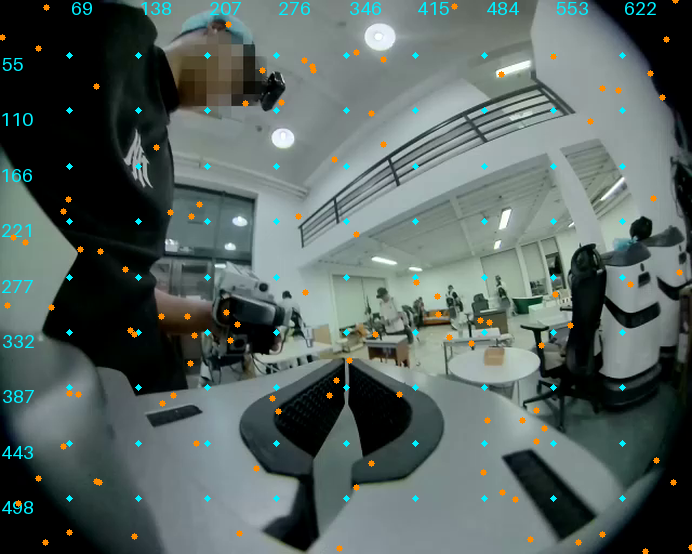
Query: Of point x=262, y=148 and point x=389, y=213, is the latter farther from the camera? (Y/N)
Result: N
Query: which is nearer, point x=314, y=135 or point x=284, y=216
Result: point x=314, y=135
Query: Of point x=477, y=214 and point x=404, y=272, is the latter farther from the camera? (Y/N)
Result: Y
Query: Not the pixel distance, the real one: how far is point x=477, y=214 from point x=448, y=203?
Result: 0.91 m
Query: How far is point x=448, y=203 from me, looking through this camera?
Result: 2.51 m
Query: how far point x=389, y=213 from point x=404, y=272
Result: 4.91 m
